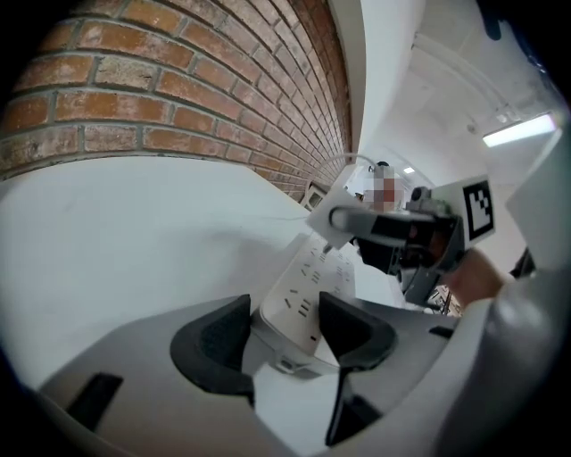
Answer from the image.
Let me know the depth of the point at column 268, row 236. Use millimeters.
Roughly 224 millimeters.
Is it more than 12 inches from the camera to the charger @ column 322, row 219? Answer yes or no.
no
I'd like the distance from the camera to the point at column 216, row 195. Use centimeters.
23.7 centimeters, roughly.
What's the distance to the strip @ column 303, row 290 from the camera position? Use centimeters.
Its depth is about 10.6 centimeters.
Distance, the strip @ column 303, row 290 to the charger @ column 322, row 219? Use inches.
About 3.0 inches, straight-line.
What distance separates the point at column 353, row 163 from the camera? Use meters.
Around 2.355 meters.
